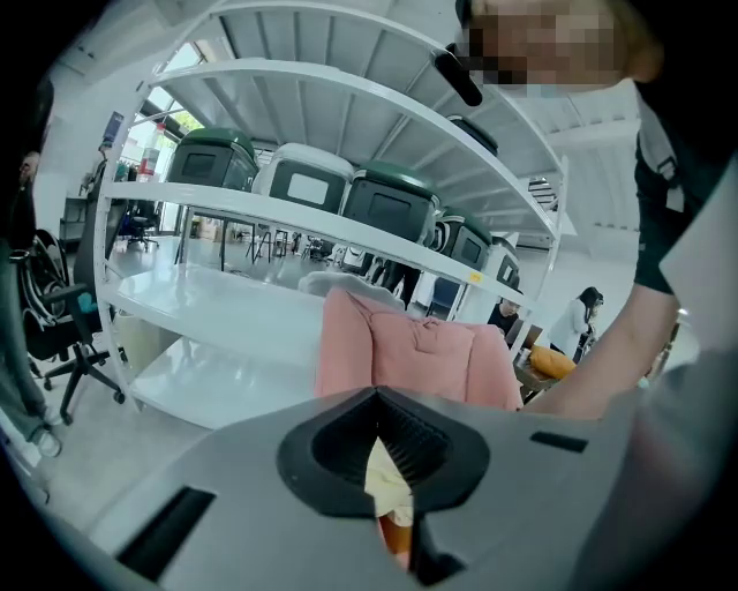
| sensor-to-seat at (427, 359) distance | 16.6 inches |
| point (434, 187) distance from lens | 19.2 inches |
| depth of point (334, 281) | 43.1 inches |
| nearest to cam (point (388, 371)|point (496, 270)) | Point (388, 371) |
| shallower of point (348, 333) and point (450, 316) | Point (348, 333) |
